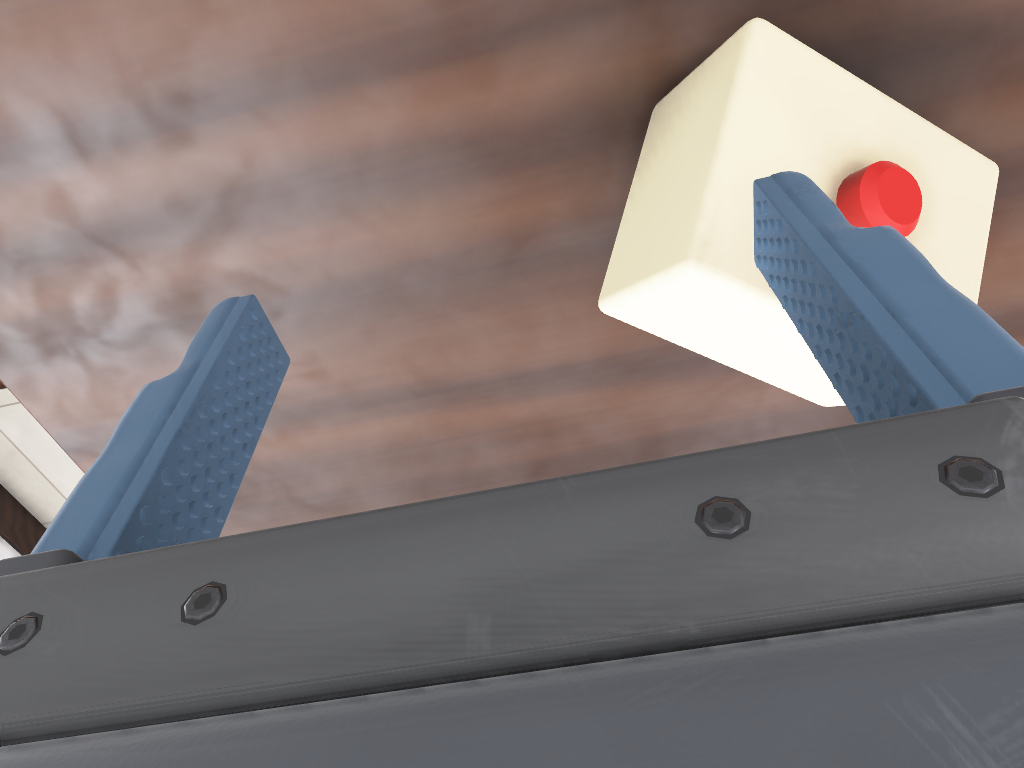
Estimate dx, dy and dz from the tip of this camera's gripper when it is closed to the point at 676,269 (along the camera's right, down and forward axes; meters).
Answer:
(0.045, -0.006, 0.024)

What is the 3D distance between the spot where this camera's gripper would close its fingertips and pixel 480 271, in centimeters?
12.6

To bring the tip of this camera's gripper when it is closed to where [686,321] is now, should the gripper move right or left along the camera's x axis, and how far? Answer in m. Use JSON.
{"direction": "right", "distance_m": 0.055}

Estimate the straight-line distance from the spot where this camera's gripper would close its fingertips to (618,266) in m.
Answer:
0.07

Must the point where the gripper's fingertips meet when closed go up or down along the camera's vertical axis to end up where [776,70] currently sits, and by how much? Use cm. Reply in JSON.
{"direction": "up", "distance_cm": 6.2}

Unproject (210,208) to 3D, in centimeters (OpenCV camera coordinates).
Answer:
(-11.5, -6.7, 25.5)

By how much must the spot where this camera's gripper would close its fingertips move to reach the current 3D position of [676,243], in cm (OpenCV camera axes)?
(4.6, -1.4, 2.8)

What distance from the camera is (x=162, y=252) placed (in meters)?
0.27

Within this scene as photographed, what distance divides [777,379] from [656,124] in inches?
3.76

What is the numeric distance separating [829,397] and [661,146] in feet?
0.34

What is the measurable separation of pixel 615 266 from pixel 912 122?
0.10 m

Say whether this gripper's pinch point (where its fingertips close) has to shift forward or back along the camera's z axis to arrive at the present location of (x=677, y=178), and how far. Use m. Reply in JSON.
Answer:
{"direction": "forward", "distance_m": 0.042}

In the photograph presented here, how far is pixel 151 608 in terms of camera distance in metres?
0.07

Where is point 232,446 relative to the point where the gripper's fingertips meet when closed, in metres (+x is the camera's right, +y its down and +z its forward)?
(-0.053, 0.036, -0.020)

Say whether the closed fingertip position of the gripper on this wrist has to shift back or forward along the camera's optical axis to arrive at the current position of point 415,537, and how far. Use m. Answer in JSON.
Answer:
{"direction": "back", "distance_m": 0.085}

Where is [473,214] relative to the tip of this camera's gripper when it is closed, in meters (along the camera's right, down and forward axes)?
(-0.013, -0.042, 0.108)

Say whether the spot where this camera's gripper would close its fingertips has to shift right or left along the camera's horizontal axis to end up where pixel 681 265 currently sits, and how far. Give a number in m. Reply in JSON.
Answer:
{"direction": "right", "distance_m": 0.046}

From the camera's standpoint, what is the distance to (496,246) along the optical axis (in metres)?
0.27

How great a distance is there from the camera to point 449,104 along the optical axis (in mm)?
234

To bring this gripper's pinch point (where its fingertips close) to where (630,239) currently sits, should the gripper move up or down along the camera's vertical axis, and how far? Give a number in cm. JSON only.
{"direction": "up", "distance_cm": 2.1}
